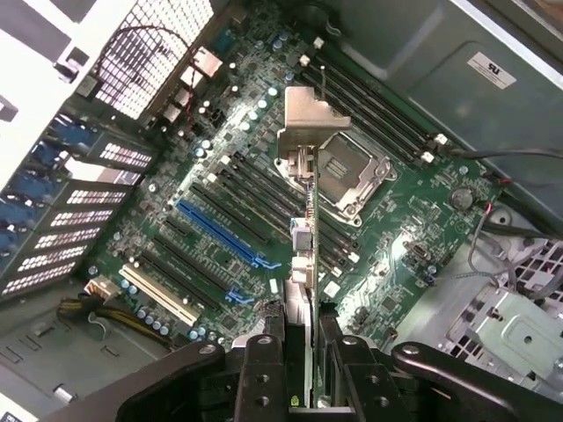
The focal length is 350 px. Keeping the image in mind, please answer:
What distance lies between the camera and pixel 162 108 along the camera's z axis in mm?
312

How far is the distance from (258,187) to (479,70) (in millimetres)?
197

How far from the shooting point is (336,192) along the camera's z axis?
0.329 m

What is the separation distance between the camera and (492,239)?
1.150ft

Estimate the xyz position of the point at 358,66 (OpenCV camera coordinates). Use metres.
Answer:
(0.074, -0.142, 0.328)

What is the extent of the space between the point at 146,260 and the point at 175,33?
19.7cm

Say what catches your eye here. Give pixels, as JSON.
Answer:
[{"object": "gpu", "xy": [304, 233]}]

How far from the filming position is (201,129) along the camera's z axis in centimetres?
32.9

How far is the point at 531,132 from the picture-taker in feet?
0.808

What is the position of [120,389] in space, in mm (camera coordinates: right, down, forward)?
(-38, 41, 81)

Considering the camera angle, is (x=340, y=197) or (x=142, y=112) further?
(x=340, y=197)

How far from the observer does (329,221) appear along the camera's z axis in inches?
13.01

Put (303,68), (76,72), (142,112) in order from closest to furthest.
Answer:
(76,72), (142,112), (303,68)

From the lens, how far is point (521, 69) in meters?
0.200

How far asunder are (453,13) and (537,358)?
0.830ft

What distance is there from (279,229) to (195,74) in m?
0.156

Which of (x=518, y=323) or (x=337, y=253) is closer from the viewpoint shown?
(x=518, y=323)

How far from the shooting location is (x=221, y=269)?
336 mm
